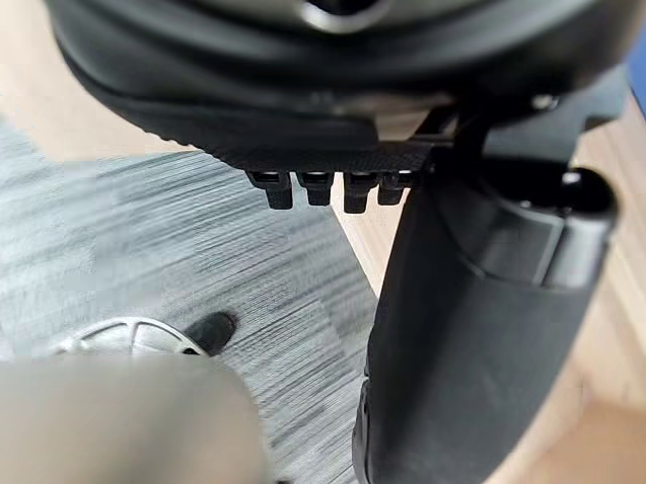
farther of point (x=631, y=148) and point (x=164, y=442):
point (x=631, y=148)
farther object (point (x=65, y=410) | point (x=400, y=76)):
point (x=65, y=410)
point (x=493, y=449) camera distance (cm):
5
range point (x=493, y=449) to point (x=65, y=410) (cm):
21
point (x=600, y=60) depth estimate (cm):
4
